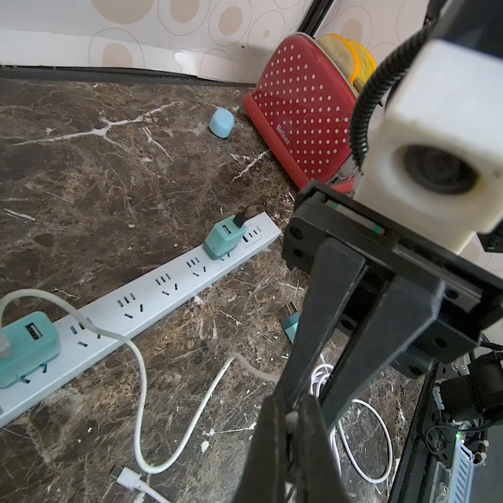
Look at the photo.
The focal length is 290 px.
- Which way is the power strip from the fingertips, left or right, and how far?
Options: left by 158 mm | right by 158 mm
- left by 158 mm
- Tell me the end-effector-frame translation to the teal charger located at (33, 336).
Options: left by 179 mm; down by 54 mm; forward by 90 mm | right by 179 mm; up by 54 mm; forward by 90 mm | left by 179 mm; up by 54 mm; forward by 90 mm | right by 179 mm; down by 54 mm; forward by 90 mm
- left by 179 mm; down by 54 mm; forward by 90 mm
